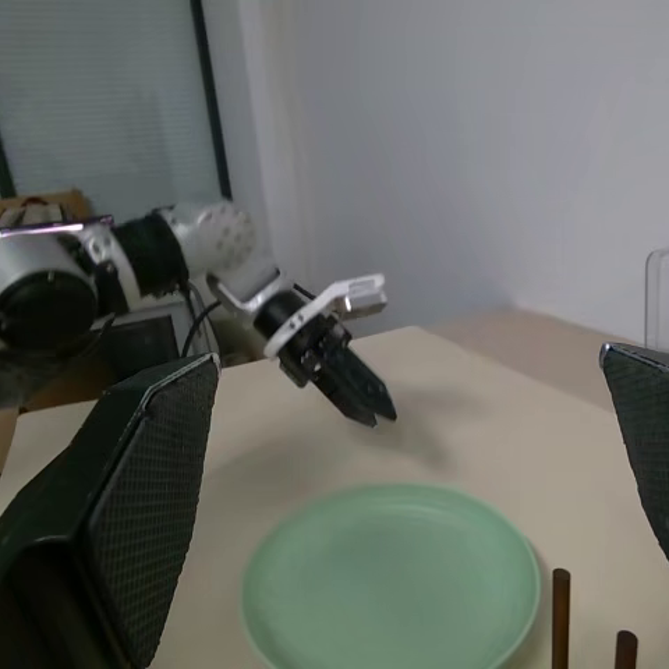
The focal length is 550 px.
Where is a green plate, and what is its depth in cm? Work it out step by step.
Location: (389, 577)
Edges: (244, 576), (540, 576)
Size in the image = 540 − 244 = 296 px
Physical size ≈ 19.1 cm
Distance from the camera = focal length × physical size ÷ size in the image = 550 × 19.1 ÷ 296 = 35.5 cm
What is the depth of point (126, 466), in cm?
6.5
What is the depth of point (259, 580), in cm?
37.3
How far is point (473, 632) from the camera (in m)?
0.321
